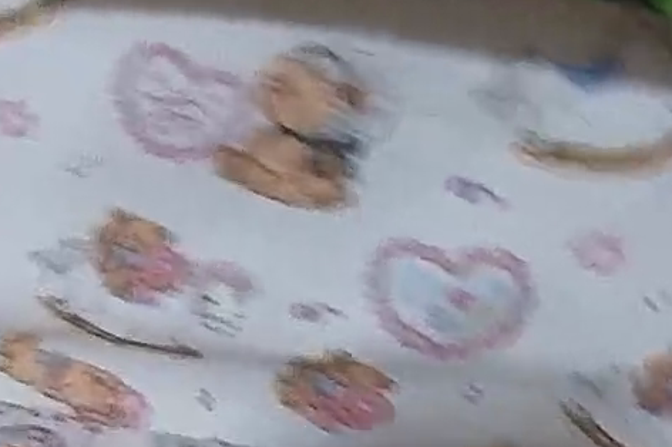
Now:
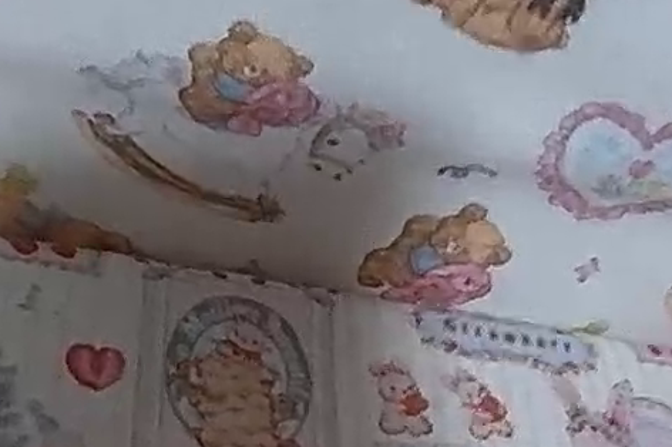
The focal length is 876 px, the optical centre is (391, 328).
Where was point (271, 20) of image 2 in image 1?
out of view
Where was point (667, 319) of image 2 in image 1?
out of view
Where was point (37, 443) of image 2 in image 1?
out of view
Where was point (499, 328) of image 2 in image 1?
out of view
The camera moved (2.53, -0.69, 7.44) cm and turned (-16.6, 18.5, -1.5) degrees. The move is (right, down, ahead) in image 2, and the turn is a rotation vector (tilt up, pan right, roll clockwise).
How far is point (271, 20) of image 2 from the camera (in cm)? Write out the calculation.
In image 1: out of view, so can't triangulate
Depth by eye ≈ 12.6 cm
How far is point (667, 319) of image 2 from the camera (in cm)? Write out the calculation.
In image 1: out of view, so can't triangulate
Depth by eye ≈ 20.0 cm
